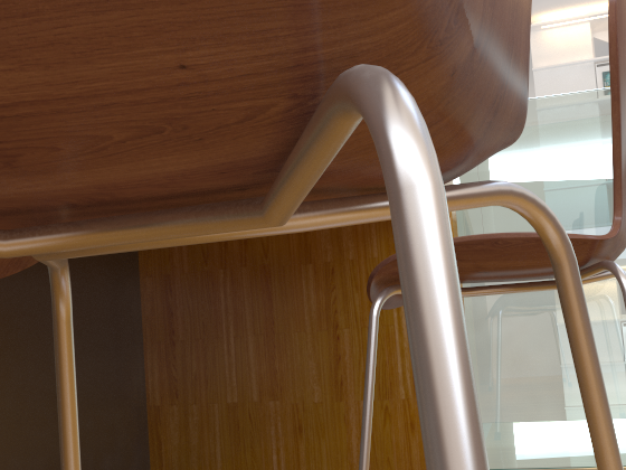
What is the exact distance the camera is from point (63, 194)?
0.37 meters

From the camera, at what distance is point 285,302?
2.13 m

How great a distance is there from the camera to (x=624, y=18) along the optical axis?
44.8 inches

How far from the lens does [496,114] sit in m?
0.41

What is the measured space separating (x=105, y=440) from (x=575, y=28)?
272 inches

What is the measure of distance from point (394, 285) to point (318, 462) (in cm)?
93

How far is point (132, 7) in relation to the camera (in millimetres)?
232

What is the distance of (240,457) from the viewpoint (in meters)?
2.14

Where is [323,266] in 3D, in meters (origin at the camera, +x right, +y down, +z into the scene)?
(0.02, 0.07, 2.10)

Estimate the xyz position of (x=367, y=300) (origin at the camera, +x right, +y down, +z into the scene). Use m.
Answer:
(0.11, 0.14, 2.07)

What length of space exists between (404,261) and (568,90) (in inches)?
324

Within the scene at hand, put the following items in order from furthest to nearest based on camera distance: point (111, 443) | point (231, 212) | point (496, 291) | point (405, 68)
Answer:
point (111, 443) → point (496, 291) → point (231, 212) → point (405, 68)

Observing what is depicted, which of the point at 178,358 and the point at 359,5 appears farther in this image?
the point at 178,358

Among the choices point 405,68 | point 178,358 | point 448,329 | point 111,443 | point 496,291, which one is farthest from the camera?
point 178,358

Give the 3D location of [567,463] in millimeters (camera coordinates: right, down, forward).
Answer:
(514, 464, 2037)

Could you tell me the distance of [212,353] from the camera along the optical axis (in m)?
2.18

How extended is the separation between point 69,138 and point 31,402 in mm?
1636

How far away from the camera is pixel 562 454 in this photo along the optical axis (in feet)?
6.70

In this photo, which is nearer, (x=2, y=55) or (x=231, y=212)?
(x=2, y=55)

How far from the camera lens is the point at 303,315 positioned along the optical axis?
211 centimetres

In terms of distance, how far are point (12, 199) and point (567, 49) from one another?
818 cm

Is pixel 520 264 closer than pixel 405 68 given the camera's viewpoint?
No

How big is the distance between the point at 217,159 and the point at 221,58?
0.25ft
